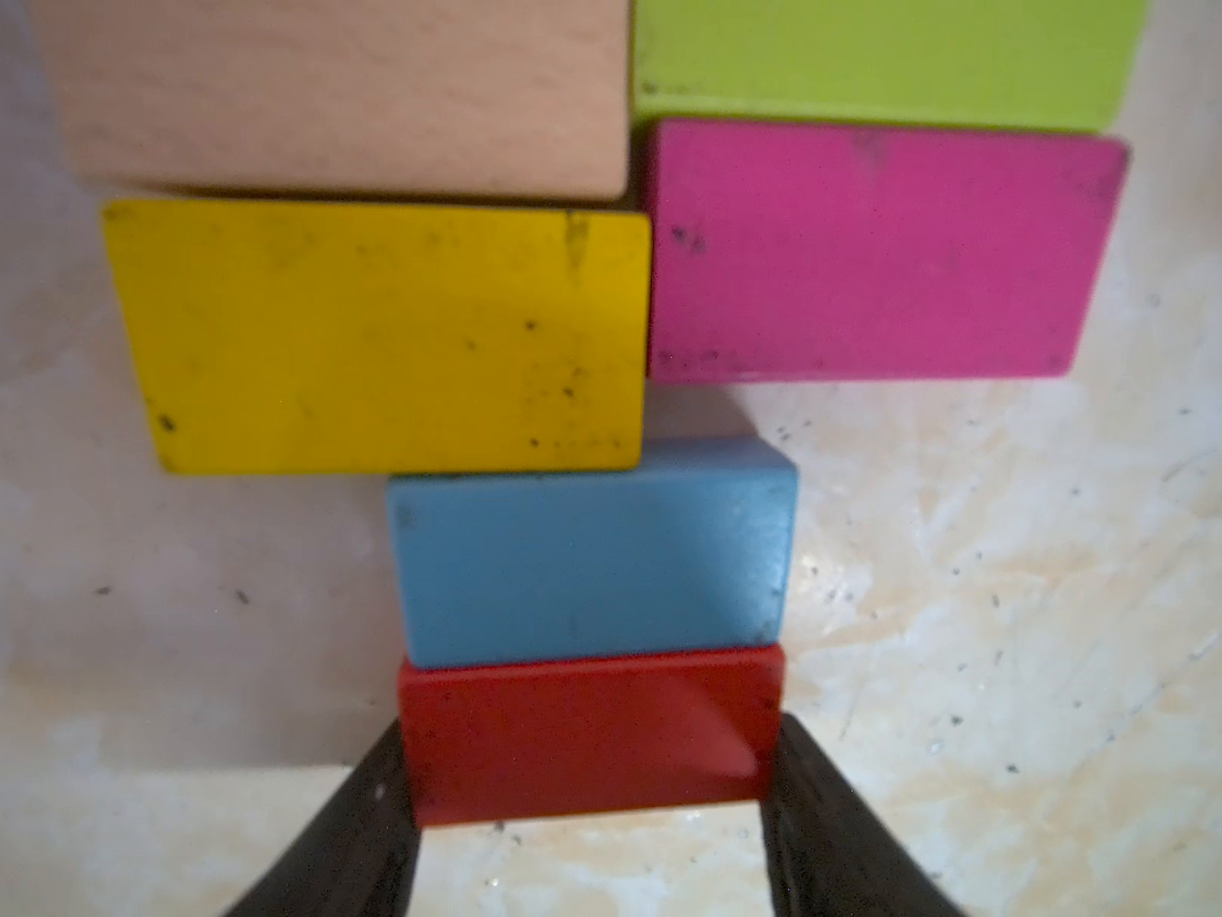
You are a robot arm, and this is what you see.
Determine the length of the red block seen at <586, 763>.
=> 60 millimeters.
